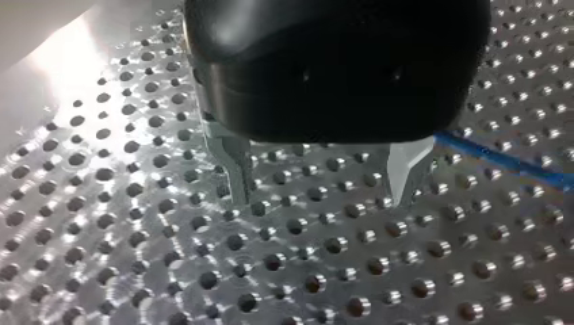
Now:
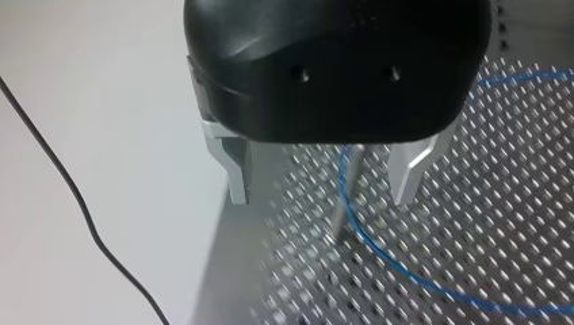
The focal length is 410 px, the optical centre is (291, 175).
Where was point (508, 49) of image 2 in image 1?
out of view
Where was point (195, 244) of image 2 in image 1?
[60, 18]
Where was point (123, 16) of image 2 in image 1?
out of view
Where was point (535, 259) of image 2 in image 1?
[535, 130]
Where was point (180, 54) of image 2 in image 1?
out of view
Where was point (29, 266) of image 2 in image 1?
out of view
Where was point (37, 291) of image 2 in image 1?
out of view
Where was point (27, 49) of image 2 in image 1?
out of view
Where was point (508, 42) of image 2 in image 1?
out of view
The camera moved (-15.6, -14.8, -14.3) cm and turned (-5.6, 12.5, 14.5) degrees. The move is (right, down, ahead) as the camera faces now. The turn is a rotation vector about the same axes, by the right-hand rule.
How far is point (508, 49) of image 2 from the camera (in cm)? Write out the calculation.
Same point in image 1: out of view, so can't triangulate
Depth: about 49.9 cm
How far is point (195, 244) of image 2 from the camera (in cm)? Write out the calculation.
Same point in image 1: (60, 18)
Lens distortion: small
Without the rotation = (60, 18) rotated by (5.6, -12.5, -14.5) degrees = (-138, 28)
Shift in x = -138 - 195 = -333 px
Pixels from centre = -138 - 291 = -429 px
Depth = (focal length * move right - pixels from centre * move ahead) / shift = (410 * (-15.6) - (-429) * (-14.3)) / (-333) = (-6396 - 6134.7) / (-333) = -12530.7 / (-333) = 37.6 cm
